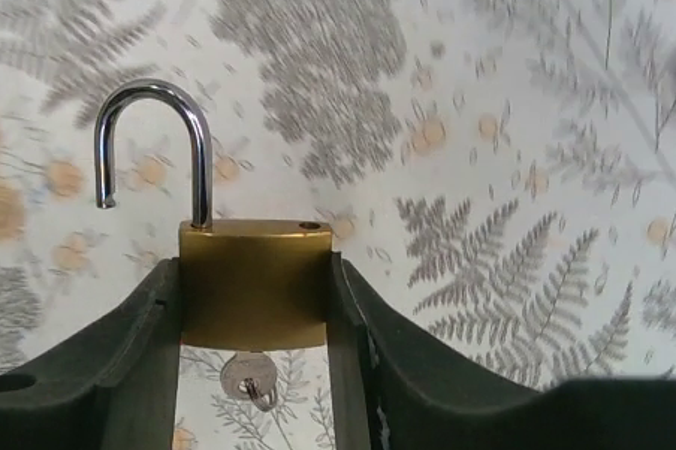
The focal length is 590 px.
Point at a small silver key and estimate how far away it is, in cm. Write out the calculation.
Pixel: (244, 368)
Endpoints: (220, 375), (277, 375)
Apparent size = 277 - 220 = 57 px
True size ≈ 1.6 cm
Depth = focal length × true size / apparent size = 590 × 1.6 / 57 = 16.6 cm
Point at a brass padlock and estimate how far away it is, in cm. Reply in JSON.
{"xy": [254, 275], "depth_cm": 14.0}
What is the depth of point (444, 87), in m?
0.264
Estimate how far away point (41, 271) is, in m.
0.289
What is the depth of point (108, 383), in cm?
7.3
